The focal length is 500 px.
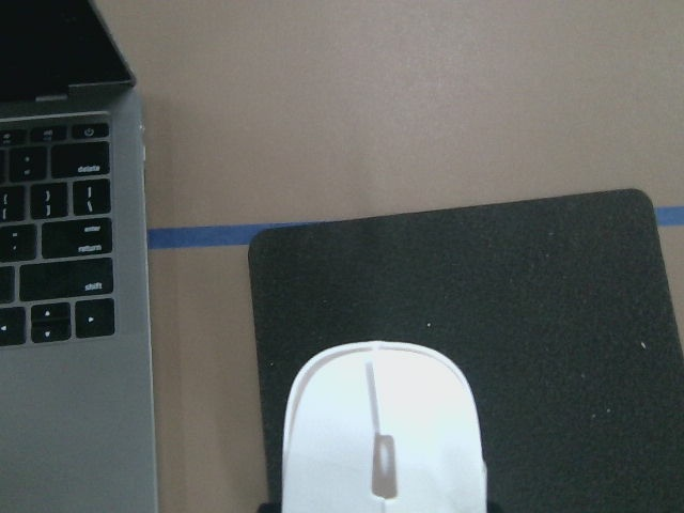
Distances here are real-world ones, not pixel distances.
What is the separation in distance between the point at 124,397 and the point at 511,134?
0.739 ft

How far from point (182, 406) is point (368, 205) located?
129 mm

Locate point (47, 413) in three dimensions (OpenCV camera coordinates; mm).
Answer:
(-130, 68, 218)

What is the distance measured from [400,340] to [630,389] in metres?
0.114

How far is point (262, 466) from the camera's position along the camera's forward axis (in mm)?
226

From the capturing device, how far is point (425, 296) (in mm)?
240

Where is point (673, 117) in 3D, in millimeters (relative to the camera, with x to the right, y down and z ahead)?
(175, -75, 261)

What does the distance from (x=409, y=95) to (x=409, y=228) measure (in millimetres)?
70

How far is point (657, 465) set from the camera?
0.235 m

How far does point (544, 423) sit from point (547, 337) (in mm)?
41

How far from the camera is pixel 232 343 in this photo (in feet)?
0.764

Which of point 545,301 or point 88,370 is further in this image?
point 545,301

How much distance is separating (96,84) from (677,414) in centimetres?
32.2

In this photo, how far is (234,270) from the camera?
0.780ft

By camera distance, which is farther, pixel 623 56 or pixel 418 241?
pixel 623 56

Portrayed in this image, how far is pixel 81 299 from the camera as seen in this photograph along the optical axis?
22.6cm

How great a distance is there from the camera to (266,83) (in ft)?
0.826

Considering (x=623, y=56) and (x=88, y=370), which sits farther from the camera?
(x=623, y=56)

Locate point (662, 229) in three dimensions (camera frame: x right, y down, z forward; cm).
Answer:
(16.3, -1.5, 25.2)

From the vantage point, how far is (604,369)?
239mm

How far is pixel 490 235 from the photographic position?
246 mm
